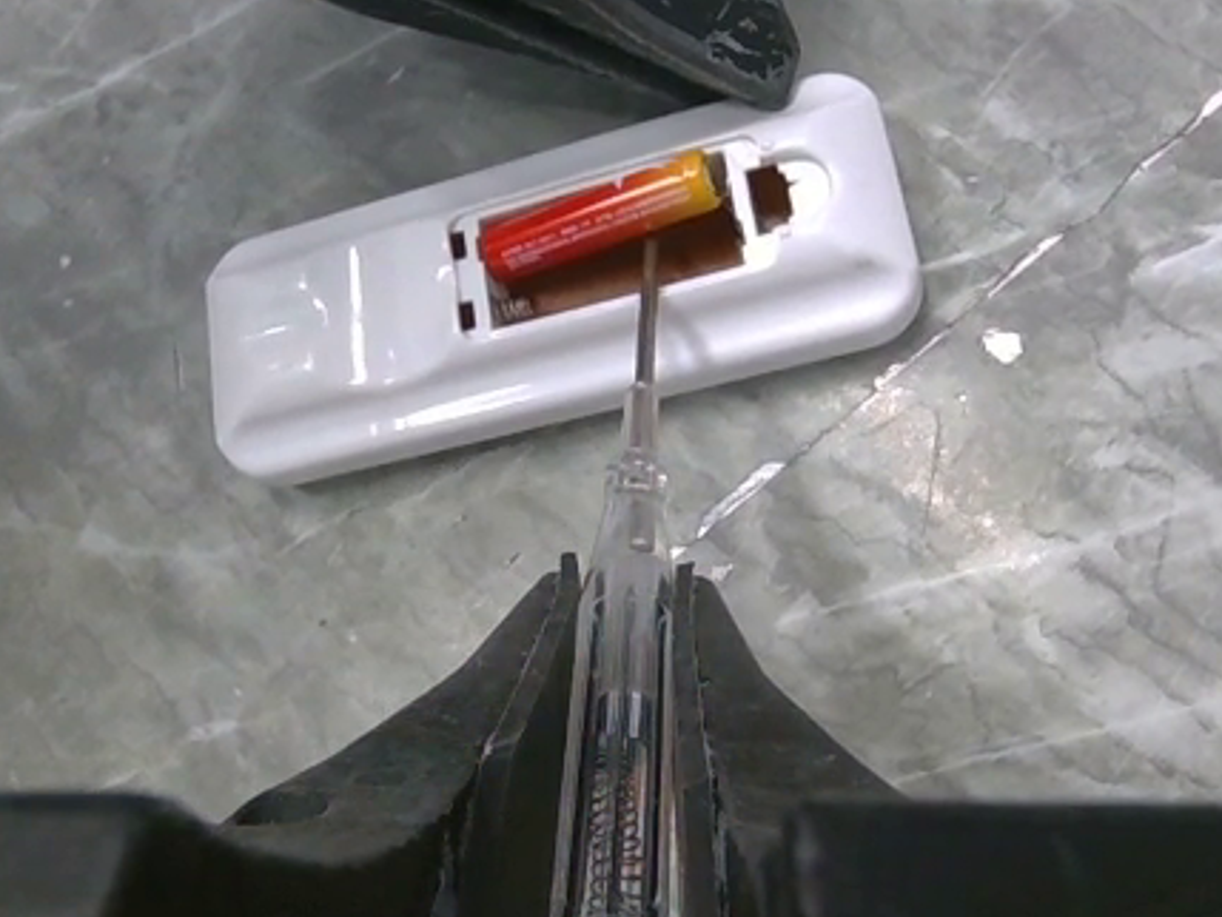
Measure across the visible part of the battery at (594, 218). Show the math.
True size ≈ 4.3 cm
Edges: (482, 257), (717, 177)
Size in the image = √((717 − 482)² + (257 − 177)²) = 248 px
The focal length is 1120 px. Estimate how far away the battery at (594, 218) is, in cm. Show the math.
Depth = focal length × true size / size in the image = 1120 × 4.3 / 248 = 19.4 cm
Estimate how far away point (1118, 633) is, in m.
0.17
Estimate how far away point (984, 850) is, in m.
0.03
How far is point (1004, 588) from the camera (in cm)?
17.9
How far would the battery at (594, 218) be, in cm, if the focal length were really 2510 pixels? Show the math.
Depth = focal length × true size / size in the image = 2510 × 4.3 / 248 = 43.5 cm
